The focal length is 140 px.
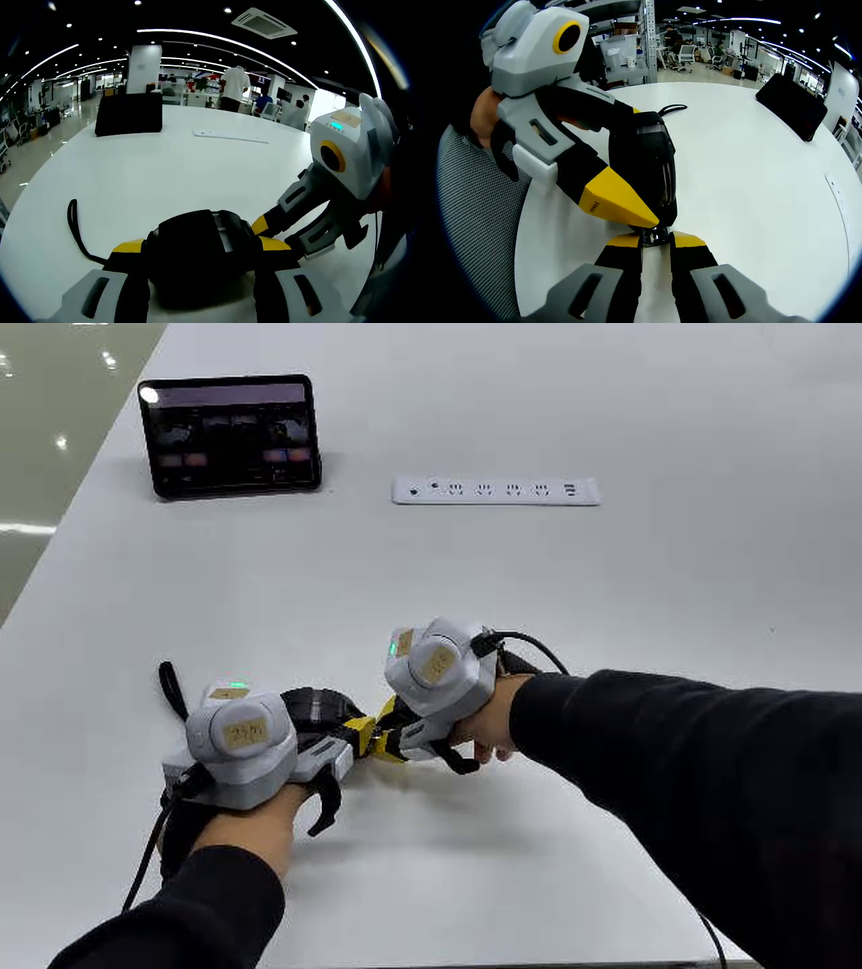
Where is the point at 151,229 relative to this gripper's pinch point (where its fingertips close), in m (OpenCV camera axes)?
(-0.072, 0.014, 0.036)

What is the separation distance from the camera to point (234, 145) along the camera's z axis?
0.40m

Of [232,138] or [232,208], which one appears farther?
[232,138]

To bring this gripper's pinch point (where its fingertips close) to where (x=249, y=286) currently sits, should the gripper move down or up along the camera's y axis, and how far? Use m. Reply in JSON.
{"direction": "down", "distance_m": 0.060}

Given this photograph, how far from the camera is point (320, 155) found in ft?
0.36

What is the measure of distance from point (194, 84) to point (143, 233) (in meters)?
3.84

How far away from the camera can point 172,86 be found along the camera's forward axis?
251.1 cm

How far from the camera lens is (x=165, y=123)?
47.6 centimetres

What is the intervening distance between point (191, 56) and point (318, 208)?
22.008ft

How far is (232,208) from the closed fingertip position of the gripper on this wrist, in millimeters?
92

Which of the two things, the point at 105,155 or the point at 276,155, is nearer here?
the point at 105,155

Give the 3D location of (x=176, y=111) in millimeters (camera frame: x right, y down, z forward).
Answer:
(-160, -292, 661)

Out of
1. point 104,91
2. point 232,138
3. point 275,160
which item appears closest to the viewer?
point 275,160

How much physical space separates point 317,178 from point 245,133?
1.403 ft

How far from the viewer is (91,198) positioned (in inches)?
6.35

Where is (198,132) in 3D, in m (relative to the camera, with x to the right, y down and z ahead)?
(-0.032, -0.120, 0.445)

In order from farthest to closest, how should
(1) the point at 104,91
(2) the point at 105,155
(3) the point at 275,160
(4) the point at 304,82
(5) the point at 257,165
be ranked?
(4) the point at 304,82, (1) the point at 104,91, (3) the point at 275,160, (5) the point at 257,165, (2) the point at 105,155

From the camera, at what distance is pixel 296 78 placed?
4.39 metres

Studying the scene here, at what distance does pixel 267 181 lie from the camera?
27.5cm

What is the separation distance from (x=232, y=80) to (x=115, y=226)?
264.4 centimetres

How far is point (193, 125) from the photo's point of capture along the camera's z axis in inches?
19.56

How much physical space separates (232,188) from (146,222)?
148 millimetres

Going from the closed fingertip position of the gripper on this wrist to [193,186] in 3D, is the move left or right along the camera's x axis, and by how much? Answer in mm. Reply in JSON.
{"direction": "left", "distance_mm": 27}

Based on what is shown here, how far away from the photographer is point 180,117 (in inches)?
22.51

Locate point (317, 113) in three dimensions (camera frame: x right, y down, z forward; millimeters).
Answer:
(4477, -2314, 4245)

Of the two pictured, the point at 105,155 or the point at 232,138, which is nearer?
the point at 105,155

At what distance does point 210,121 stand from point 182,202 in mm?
472
